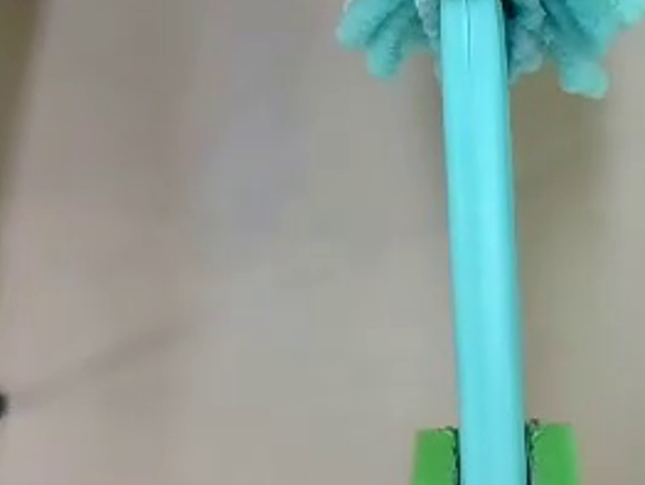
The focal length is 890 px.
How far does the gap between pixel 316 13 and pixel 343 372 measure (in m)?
0.15

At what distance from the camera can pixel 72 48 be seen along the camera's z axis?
38.7 cm

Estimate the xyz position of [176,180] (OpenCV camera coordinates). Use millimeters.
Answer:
(-61, -25, 367)

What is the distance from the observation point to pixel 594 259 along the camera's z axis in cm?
32.6

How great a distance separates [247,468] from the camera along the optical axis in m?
0.35

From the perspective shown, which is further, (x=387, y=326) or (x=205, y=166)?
(x=205, y=166)

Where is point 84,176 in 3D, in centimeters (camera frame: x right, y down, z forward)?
(-10.3, -2.8, 37.8)

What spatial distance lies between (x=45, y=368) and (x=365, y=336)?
0.14 m

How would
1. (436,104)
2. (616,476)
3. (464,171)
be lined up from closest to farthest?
(464,171), (616,476), (436,104)

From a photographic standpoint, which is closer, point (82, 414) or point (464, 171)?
point (464, 171)

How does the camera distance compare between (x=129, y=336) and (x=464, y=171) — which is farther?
(x=129, y=336)

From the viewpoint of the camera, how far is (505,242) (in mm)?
124

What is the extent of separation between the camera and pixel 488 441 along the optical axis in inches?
4.80

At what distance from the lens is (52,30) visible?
39.1 centimetres

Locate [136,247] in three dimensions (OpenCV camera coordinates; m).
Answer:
(-0.078, 0.002, 0.368)

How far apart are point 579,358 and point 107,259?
0.20 m

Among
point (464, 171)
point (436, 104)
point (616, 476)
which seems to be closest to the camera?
point (464, 171)

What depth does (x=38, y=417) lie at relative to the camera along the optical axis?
371 mm

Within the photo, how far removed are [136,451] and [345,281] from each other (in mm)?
113

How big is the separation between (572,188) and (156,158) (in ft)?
0.56

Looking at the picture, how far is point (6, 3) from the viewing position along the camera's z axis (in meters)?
0.40

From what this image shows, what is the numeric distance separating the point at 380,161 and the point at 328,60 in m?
0.05

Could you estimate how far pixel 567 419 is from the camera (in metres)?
0.32
